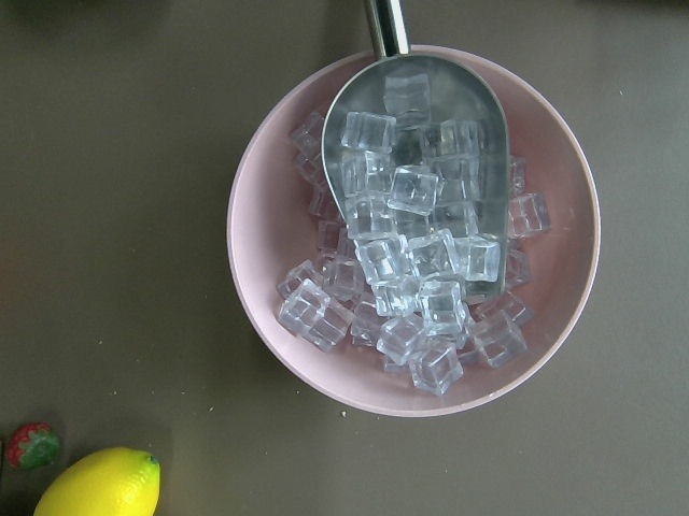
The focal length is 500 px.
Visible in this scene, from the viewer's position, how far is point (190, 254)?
37.2cm

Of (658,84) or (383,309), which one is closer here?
(383,309)

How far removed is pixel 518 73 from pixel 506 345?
0.666ft

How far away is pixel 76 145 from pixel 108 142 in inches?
0.97

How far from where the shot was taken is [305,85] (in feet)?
0.884

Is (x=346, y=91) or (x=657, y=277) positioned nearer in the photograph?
(x=346, y=91)

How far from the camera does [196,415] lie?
0.369 metres

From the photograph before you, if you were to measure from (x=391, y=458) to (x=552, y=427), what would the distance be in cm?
11.8

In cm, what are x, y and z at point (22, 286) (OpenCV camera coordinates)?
(-24.7, 2.3, 37.9)

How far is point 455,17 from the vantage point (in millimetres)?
364

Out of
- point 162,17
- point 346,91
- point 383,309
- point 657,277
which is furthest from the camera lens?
point 162,17

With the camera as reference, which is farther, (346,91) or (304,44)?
(304,44)

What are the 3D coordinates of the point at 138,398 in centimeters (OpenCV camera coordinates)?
(-15.5, 10.6, 37.2)

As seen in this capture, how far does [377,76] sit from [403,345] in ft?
0.484

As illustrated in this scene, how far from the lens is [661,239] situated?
1.159 feet

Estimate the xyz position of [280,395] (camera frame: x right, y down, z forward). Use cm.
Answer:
(-4.8, 10.2, 36.6)

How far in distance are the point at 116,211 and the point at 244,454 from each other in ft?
0.674

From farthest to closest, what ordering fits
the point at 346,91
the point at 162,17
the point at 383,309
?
1. the point at 162,17
2. the point at 383,309
3. the point at 346,91

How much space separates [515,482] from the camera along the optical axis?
14.02 inches

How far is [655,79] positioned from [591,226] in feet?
0.559

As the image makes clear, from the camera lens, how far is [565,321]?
0.264m

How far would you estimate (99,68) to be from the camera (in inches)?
14.88

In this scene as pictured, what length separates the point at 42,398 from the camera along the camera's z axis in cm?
37.6
